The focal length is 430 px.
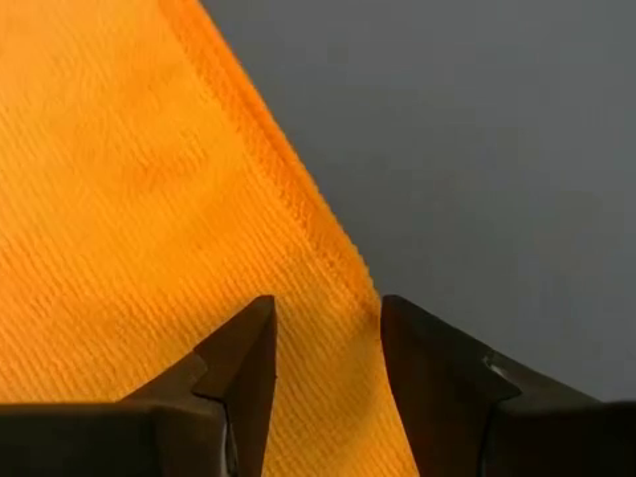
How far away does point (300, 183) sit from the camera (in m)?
0.121

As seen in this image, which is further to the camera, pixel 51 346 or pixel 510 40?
pixel 510 40

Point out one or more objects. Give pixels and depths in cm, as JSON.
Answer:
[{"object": "hem", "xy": [318, 228], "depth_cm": 12.0}]

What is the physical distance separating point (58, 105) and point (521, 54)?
14.2 cm

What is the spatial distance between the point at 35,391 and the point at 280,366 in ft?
0.203

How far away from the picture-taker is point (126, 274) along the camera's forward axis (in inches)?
4.28

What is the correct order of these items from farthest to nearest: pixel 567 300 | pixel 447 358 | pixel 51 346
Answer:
pixel 567 300
pixel 51 346
pixel 447 358

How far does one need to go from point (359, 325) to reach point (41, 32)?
0.385 feet

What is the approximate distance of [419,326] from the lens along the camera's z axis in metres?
0.087

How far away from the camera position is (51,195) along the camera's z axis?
10.8 centimetres

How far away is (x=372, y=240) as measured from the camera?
126mm

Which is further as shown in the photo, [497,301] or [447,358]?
[497,301]

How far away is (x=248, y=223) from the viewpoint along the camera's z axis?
0.116 m

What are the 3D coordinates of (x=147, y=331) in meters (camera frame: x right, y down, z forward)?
(-0.044, 0.024, 0.108)

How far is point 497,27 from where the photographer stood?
0.470ft

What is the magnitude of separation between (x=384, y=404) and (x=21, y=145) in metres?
0.119

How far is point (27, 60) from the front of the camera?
0.109m

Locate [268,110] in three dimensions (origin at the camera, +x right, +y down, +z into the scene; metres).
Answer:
(-0.014, -0.037, 0.123)
